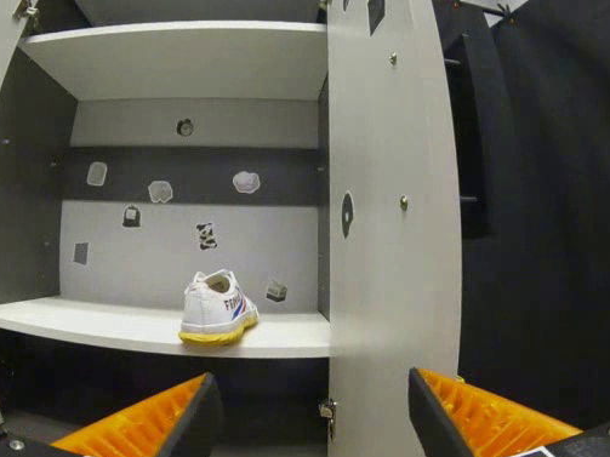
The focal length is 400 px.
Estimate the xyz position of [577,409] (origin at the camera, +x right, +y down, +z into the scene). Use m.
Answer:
(0.701, 0.560, 0.725)

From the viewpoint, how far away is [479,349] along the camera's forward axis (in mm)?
886

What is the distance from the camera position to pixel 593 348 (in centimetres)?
73.4

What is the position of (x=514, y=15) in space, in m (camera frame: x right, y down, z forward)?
(0.698, -0.778, 0.956)

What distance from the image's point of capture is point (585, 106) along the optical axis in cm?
77.0

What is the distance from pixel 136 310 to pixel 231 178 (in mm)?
330

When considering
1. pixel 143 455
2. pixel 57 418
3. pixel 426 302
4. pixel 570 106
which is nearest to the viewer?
pixel 143 455

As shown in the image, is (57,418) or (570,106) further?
(570,106)

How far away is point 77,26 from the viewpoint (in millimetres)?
571

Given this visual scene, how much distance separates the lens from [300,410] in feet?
1.979

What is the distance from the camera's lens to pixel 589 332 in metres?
0.754

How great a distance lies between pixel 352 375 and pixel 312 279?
41.3 centimetres

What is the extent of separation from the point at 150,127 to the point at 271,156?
0.255 metres

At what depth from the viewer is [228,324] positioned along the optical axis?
1.314 ft

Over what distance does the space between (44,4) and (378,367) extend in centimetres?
73.9

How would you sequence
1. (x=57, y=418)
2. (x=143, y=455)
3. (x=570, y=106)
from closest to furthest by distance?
1. (x=143, y=455)
2. (x=57, y=418)
3. (x=570, y=106)

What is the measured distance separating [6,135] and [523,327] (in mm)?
1231

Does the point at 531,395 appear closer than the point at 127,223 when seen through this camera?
No

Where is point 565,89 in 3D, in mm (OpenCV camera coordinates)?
(717, -413, 821)

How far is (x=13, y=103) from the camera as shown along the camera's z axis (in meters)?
0.452

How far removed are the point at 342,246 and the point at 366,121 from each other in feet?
0.477

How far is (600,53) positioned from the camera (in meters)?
0.687

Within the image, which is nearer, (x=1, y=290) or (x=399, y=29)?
(x=399, y=29)
